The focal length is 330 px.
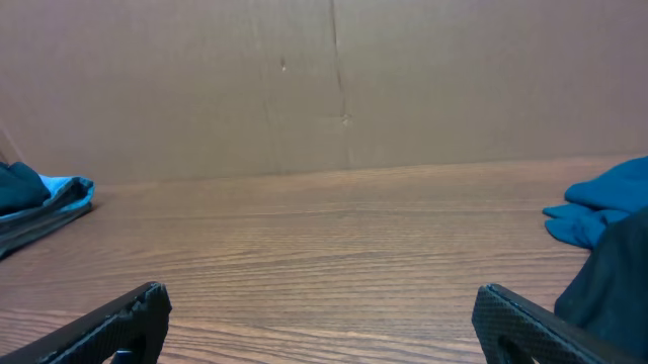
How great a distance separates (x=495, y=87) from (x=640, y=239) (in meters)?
0.32

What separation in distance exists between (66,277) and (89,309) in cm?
11.0

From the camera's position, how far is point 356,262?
1.294ft

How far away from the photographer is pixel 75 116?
727 mm

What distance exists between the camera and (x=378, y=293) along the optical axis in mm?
344

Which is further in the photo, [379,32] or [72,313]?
[379,32]

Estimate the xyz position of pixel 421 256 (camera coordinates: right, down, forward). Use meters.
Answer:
(0.118, 0.089, 0.386)

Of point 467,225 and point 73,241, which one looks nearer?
point 467,225

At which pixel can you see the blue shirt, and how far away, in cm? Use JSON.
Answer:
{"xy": [597, 206], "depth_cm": 39.2}

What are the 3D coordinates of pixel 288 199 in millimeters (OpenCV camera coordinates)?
(-57, 33, 570)

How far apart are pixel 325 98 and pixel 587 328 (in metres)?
0.48

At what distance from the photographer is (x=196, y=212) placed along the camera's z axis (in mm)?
581

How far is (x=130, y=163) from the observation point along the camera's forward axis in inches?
29.63

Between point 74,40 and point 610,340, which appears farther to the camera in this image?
point 74,40

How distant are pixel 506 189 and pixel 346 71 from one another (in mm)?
322

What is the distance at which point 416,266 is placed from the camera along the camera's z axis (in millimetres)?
371

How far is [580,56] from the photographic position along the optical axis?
19.53 inches

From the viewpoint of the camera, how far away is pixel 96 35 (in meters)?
0.64
